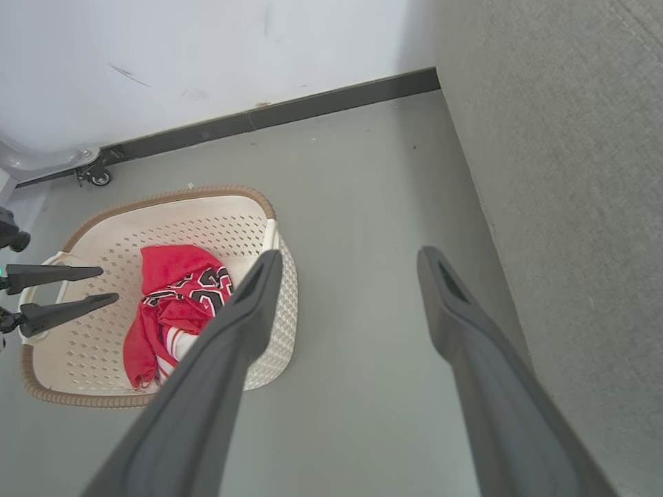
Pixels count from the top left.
What depth would a depth sensor at the camera report for the white wall located at (165, 54)?
20.5 inches
How far does the dark baseboard located at (303, 110) lie from the point of view of this shot?
24.8 inches
What's the distance from my viewpoint to the point at (408, 137)?
22.3 inches
